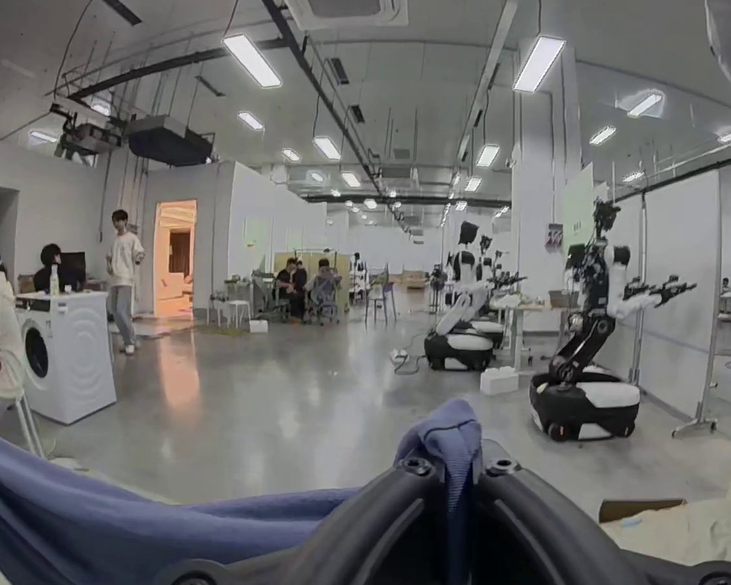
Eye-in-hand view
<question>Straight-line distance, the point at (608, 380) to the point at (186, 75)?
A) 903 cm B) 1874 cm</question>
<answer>A</answer>
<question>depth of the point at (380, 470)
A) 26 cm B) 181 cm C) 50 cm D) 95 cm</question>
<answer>B</answer>
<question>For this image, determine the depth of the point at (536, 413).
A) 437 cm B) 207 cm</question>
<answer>B</answer>
